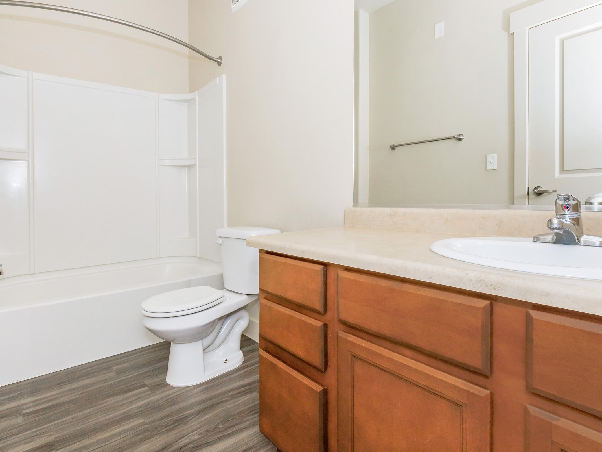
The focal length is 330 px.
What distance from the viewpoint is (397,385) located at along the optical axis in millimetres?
793

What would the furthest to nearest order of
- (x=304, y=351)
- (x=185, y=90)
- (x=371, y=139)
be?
(x=185, y=90) > (x=371, y=139) > (x=304, y=351)

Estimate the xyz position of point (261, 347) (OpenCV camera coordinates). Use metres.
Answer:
(-0.15, 0.46, 1.27)

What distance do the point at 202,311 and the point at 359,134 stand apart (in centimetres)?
119

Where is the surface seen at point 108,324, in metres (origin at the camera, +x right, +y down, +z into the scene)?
(-1.19, 0.61, 2.03)

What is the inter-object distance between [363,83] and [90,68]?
7.70 feet

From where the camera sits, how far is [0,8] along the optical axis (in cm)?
230

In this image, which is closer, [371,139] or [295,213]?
[371,139]

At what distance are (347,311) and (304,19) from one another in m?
1.63

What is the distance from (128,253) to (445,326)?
2.75 m

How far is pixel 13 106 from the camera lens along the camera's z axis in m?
2.27

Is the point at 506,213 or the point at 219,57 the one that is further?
the point at 219,57

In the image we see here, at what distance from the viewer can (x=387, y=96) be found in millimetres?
1454

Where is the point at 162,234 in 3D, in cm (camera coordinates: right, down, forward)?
(-126, 8, 300)

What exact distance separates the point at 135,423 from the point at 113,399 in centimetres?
26

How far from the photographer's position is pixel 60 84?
8.05 feet

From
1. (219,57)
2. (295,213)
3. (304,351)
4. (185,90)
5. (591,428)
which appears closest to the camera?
(591,428)

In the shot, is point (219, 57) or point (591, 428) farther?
point (219, 57)

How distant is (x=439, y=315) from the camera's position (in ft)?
2.30

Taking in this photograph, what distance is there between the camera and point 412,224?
1345 millimetres

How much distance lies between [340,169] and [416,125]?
434 millimetres

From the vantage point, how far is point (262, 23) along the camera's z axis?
2111mm

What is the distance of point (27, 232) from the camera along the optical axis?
2.35 metres
